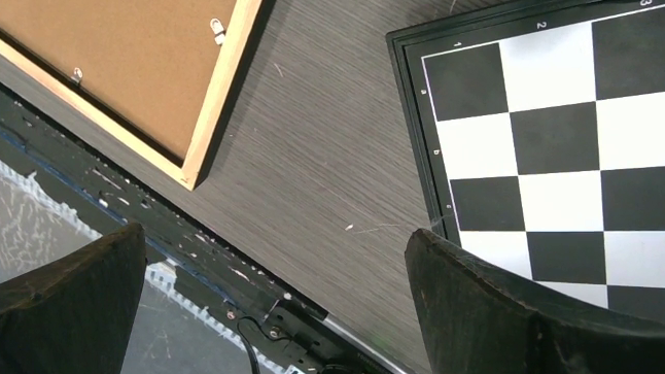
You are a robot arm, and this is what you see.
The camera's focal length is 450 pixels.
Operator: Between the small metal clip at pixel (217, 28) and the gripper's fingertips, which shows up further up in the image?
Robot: the small metal clip at pixel (217, 28)
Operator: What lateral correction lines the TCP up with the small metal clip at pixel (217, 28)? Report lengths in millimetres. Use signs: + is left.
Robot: 38
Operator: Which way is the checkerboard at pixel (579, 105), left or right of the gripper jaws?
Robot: right
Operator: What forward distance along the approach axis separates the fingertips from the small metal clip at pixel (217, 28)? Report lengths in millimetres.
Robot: 171
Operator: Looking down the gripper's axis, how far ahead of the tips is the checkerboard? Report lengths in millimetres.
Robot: 73
